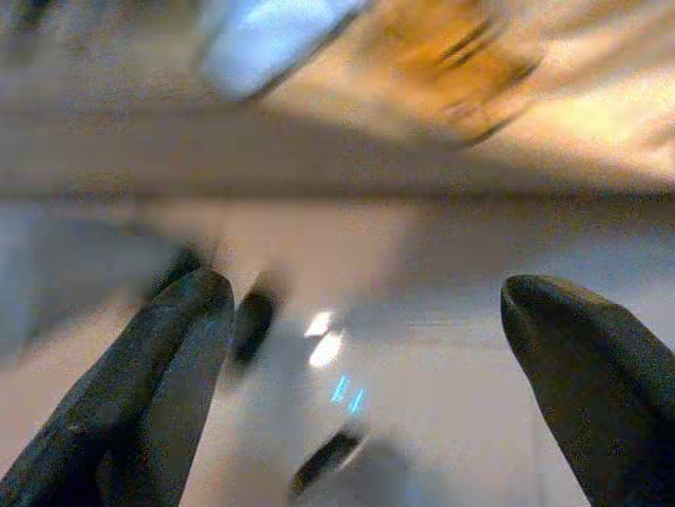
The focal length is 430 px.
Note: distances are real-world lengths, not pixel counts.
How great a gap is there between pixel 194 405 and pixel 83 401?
2.0cm

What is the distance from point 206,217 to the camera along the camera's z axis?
2.795 feet

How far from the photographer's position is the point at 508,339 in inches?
4.17

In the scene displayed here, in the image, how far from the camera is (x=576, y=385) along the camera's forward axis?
78 millimetres

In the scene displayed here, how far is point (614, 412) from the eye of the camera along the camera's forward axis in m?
0.067

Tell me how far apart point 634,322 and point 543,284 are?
0.062 ft

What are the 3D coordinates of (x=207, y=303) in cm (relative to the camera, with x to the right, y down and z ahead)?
(-2.6, 1.0, 8.7)

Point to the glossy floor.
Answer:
(443, 318)

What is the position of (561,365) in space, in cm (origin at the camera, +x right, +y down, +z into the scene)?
(4.3, 2.2, 8.1)

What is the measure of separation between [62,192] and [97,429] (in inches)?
38.44

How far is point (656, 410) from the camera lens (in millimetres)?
61

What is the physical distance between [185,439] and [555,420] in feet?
0.236

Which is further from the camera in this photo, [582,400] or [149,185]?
[149,185]

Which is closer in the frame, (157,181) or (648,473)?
(648,473)

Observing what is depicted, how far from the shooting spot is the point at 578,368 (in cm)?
7.6

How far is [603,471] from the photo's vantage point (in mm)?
72

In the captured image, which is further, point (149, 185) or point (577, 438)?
point (149, 185)

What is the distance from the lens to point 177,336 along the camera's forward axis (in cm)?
7.2
